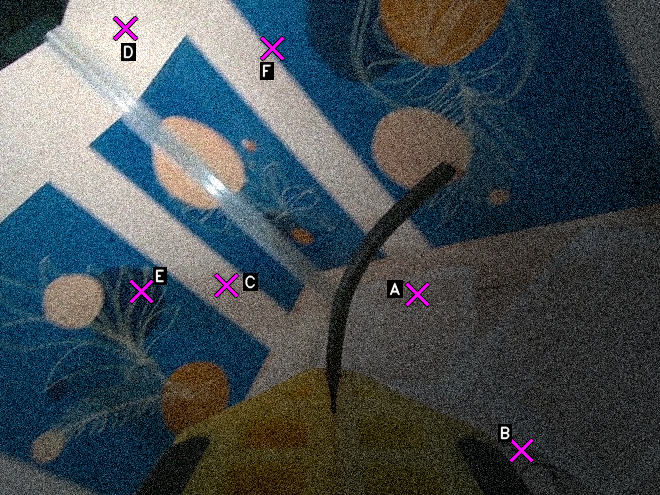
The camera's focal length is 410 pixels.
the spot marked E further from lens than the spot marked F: yes
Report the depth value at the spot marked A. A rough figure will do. It's roughly 914 millimetres from the lens.
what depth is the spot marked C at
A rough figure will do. Estimated at 987 millimetres.
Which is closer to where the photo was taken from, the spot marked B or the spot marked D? The spot marked B, by the look of it.
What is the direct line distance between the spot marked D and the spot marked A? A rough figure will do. Best guess: 790 millimetres.
